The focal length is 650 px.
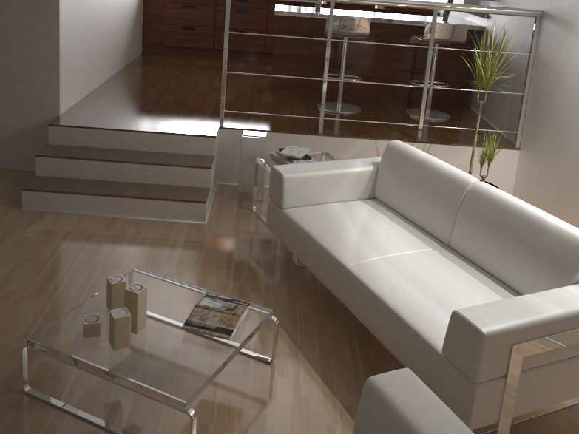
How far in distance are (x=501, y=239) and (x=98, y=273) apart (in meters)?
2.10

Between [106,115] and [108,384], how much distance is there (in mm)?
2615

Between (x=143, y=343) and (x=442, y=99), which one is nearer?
(x=143, y=343)

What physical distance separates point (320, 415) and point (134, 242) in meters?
1.75

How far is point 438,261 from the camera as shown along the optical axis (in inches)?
125

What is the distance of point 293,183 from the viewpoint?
12.0ft

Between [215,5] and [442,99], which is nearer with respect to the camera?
[442,99]

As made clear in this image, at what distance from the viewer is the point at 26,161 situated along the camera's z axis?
16.2 feet

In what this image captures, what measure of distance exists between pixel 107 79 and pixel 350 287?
13.0 ft

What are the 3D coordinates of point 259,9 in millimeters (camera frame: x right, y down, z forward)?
(-355, -2423, 7329)

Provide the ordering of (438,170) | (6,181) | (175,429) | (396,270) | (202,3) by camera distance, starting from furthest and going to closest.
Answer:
(202,3) > (6,181) > (438,170) > (396,270) > (175,429)

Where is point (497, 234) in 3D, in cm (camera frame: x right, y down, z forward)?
(96, 8, 306)

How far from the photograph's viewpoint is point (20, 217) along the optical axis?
4186mm

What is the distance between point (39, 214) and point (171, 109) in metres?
1.44

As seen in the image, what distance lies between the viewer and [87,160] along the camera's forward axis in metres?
4.41

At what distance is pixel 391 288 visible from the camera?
2922 mm

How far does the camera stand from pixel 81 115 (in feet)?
15.9

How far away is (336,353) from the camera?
3.14m

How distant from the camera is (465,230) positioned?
324 cm

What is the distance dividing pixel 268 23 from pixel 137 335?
215 inches

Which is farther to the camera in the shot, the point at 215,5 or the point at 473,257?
the point at 215,5

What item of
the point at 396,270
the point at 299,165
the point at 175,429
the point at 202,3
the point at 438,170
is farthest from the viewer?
the point at 202,3

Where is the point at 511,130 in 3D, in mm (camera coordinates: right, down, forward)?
(1762, -684, 5132)
